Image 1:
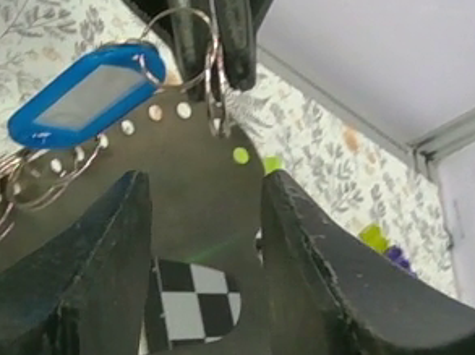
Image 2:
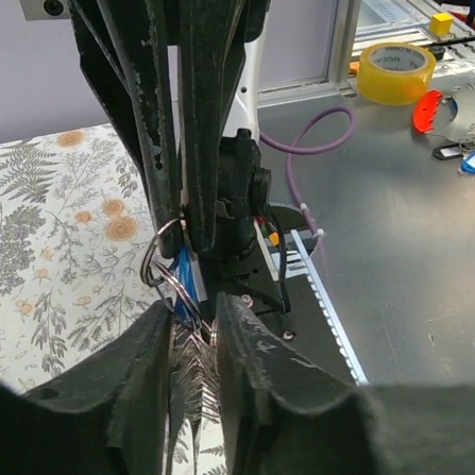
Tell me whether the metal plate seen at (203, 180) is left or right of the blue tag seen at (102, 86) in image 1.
right

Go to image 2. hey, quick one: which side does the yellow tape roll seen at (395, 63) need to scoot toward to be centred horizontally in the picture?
left

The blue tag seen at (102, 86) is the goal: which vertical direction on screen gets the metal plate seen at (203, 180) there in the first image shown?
up

